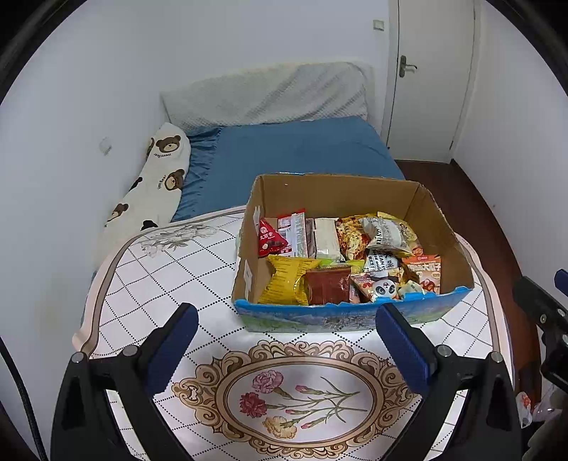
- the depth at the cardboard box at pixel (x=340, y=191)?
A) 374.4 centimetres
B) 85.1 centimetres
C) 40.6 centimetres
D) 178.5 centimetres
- C) 40.6 centimetres
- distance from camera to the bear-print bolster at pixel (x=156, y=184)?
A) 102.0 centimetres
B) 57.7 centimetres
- A) 102.0 centimetres
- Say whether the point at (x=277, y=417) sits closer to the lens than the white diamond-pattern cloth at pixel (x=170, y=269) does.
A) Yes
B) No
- A) Yes
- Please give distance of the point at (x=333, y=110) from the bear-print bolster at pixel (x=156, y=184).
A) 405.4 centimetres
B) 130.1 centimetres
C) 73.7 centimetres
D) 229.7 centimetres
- B) 130.1 centimetres
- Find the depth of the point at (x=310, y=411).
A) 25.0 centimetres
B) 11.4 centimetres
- A) 25.0 centimetres
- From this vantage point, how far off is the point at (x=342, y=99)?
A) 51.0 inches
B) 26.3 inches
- A) 51.0 inches
